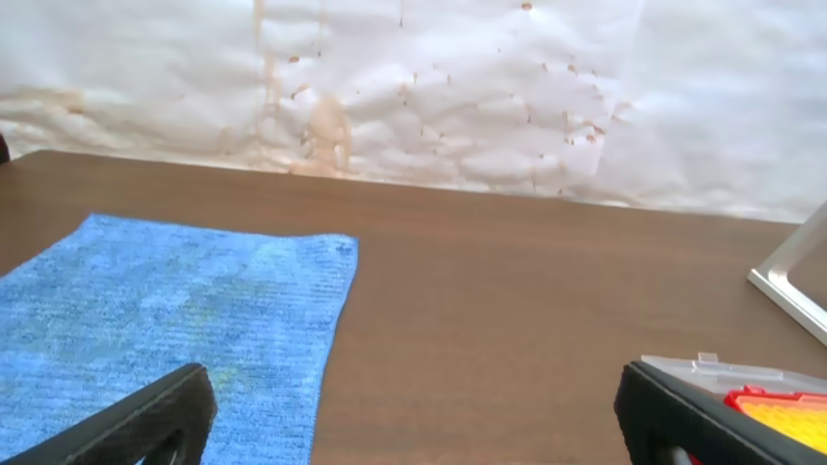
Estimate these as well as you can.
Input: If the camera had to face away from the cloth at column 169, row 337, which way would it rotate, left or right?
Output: Right.
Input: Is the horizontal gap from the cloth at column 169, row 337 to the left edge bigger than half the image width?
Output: No.
